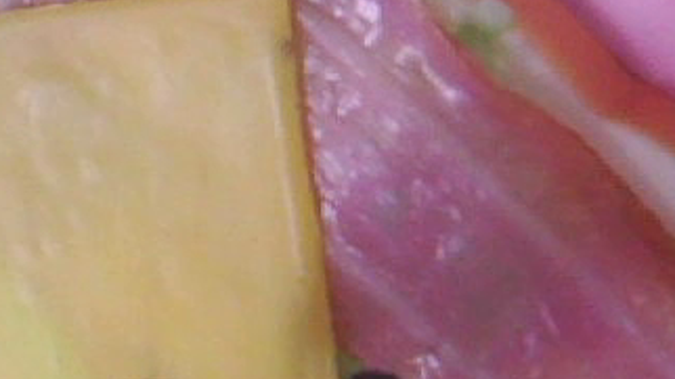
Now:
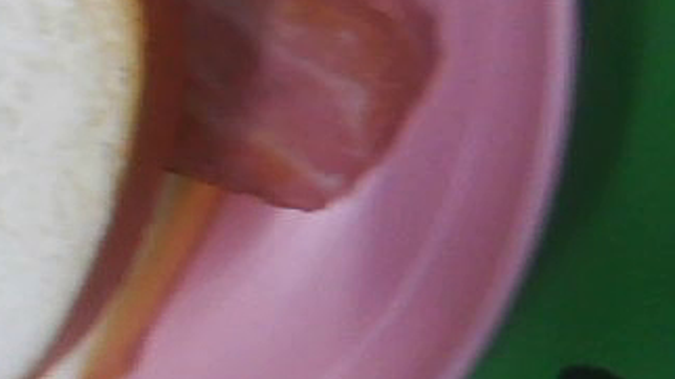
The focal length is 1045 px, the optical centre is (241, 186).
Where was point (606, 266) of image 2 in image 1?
out of view
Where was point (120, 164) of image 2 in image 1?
out of view
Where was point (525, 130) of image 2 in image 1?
out of view
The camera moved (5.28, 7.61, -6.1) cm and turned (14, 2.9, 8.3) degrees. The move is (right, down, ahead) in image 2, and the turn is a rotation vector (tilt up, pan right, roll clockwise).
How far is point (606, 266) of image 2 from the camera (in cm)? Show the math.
In image 1: out of view, so can't triangulate
Depth ≈ 19.4 cm
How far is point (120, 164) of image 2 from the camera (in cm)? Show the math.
In image 1: out of view, so can't triangulate
Depth ≈ 17.0 cm
